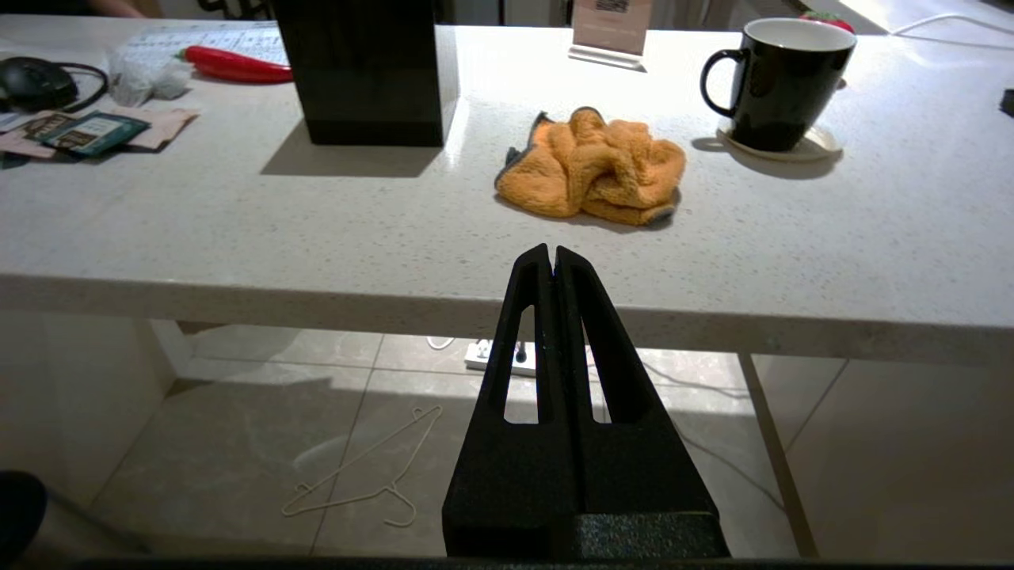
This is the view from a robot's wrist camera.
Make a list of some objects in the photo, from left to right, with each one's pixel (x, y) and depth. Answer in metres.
1. tea bag packet: [92, 134], 0.494 m
2. clear plastic bag: [132, 82], 0.571 m
3. tea bag packet: [165, 125], 0.527 m
4. red chili pepper: [215, 62], 0.625 m
5. black box: [366, 72], 0.454 m
6. sign stand: [612, 32], 0.681 m
7. orange cloth: [615, 171], 0.396 m
8. black mug: [789, 70], 0.437 m
9. white coaster: [817, 143], 0.506 m

